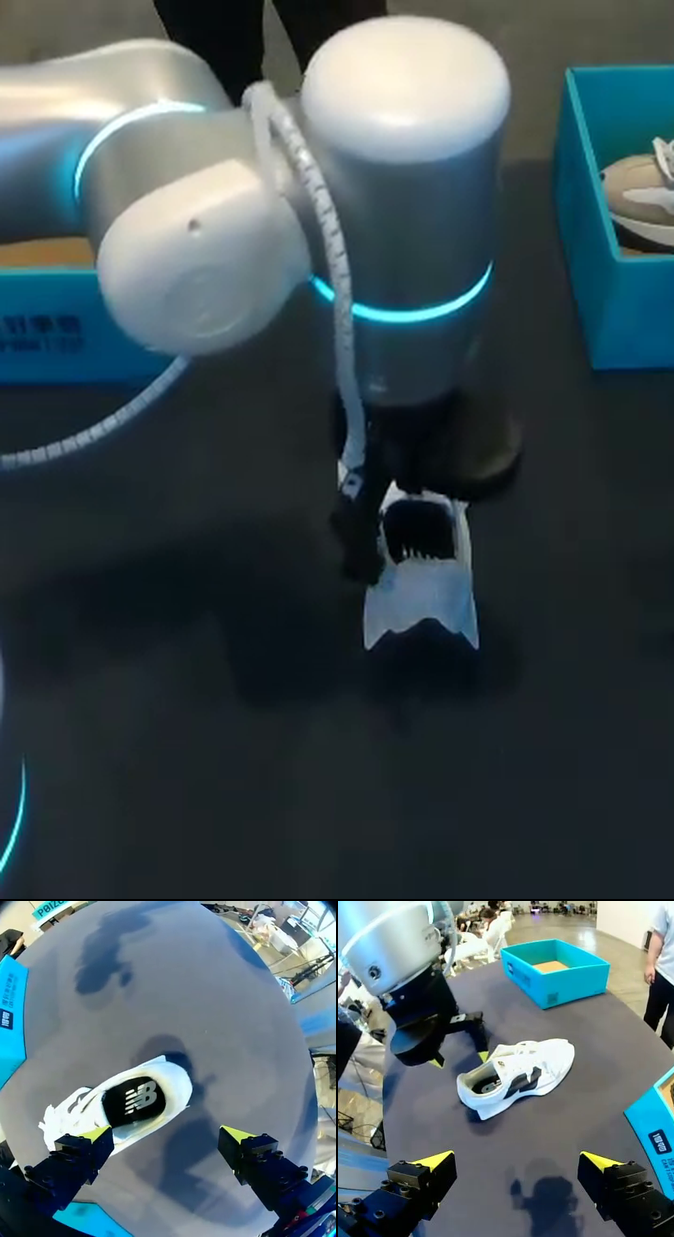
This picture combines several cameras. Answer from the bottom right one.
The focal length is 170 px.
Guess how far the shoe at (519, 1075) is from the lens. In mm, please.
The camera is 338 mm from the shoe at (519, 1075).
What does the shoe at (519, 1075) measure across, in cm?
Around 12.8 cm, I'd say.
